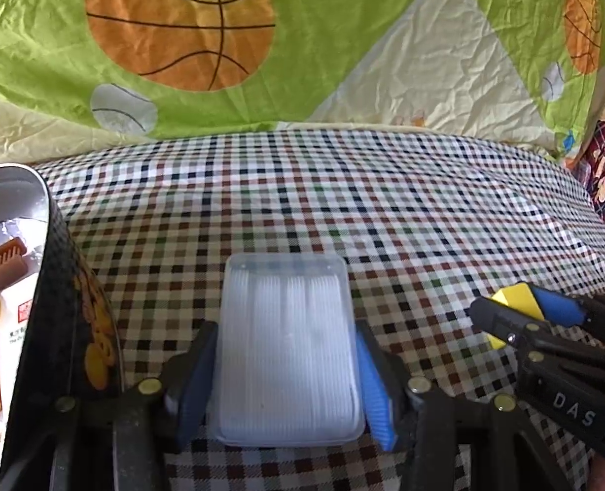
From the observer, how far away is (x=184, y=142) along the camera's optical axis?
0.847 feet

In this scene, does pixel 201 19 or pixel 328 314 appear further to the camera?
pixel 201 19

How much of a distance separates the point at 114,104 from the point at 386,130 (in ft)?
0.950

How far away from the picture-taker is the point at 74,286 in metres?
0.092

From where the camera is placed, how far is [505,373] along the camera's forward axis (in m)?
0.134

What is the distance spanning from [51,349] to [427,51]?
36.5 centimetres

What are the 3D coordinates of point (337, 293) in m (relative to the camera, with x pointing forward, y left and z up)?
(0.121, -0.014, -0.020)

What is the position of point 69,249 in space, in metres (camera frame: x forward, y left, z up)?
(0.100, 0.099, -0.001)

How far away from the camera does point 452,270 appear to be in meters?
0.185

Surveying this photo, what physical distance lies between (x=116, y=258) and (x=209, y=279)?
0.065 meters

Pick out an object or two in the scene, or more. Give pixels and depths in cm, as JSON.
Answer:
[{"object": "round metal tin", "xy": [61, 290], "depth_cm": 8.0}, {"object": "green basketball quilt", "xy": [180, 9], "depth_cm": 16.6}, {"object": "checked cloth", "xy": [342, 221], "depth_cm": 20.7}, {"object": "yellow block", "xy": [515, 297], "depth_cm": 13.9}]

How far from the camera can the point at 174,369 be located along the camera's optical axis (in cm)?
7.8

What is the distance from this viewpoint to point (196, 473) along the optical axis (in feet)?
0.296

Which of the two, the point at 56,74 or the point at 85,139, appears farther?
the point at 85,139

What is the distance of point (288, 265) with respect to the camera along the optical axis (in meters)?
0.125

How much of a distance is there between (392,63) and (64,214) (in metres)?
0.331

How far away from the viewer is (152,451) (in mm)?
47

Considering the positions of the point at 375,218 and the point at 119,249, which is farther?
the point at 375,218
